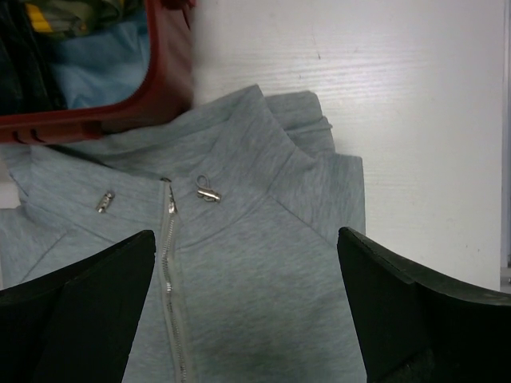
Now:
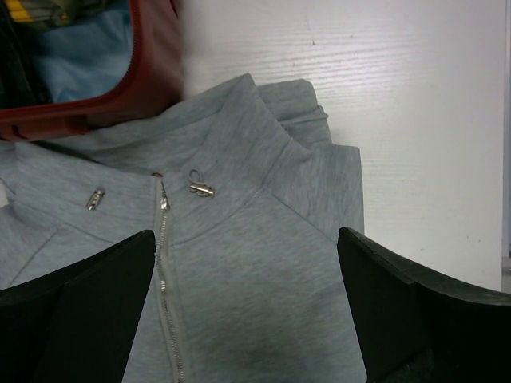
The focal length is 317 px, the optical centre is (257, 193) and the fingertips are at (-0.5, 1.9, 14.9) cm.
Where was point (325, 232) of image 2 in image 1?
[327, 238]
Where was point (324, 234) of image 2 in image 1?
[326, 240]
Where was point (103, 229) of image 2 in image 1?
[112, 231]
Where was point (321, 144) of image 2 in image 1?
[325, 154]
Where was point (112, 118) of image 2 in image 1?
[125, 124]
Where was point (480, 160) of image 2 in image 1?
[479, 171]
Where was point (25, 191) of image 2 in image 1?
[39, 192]
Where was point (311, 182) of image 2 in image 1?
[315, 190]
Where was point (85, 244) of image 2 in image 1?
[93, 245]
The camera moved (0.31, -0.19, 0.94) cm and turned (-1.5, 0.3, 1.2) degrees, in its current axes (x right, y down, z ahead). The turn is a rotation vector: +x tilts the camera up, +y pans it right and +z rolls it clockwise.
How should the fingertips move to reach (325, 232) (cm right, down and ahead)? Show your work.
Match in image 1: (327, 238)
Lens distortion: small
With the camera's turn undone = (327, 238) rotated by (1.5, -0.3, -1.2) degrees = (326, 228)
Disparity in y = 228 - 232 = -4 px, too small to triangulate
Estimated depth: about 27.8 cm
Right of the camera = (x - centre x) * depth / focal length = (325 - 257) * 27.8 / 317 = 6.0 cm
Down from the camera = (y - centre y) * depth / focal length = (232 - 193) * 27.8 / 317 = 3.4 cm
Offset = (right, down, depth) - fingertips = (6.0, 3.4, 27.8) - (-0.5, 1.9, 14.9) = (6.5, 1.5, 12.9) cm
Between the fingers? no
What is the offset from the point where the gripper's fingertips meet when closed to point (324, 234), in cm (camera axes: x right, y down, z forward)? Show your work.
Match in image 1: (326, 240)
Lens distortion: small
With the camera's turn undone = (326, 240) rotated by (1.5, -0.3, -1.2) degrees = (325, 230)
Disparity in y = 230 - 234 = -4 px, too small to triangulate
Estimated depth: about 27.8 cm
Right of the camera = (x - centre x) * depth / focal length = (324 - 257) * 27.8 / 317 = 5.9 cm
Down from the camera = (y - centre y) * depth / focal length = (234 - 193) * 27.8 / 317 = 3.6 cm
Offset = (right, down, depth) - fingertips = (5.9, 3.6, 27.8) - (-0.5, 1.9, 14.9) = (6.4, 1.7, 12.9) cm
Between the fingers? no
